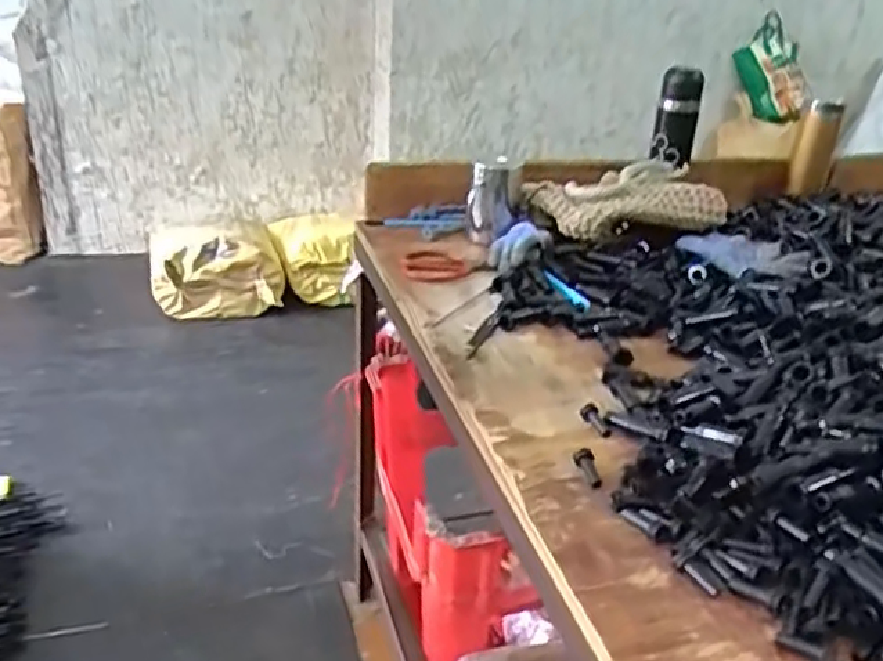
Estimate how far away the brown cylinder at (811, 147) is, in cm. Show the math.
Edges: (826, 100), (802, 195)
Physical size parallel to the image plane ≈ 16.3 cm
Apparent size = sqrt((826 - 802)^2 + (195 - 100)^2) = 98 px
Focal length ≈ 820 px
Distance = focal length * physical size / apparent size = 820 * 16.3 / 98 = 136.4 cm
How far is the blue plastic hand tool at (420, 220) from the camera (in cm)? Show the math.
Edges: (380, 225), (466, 219)
Physical size parallel to the image plane ≈ 13.1 cm
Apparent size = sqrt((466 - 380)^2 + (225 - 219)^2) = 86 px
Distance = focal length * physical size / apparent size = 820 * 13.1 / 86 = 124.9 cm
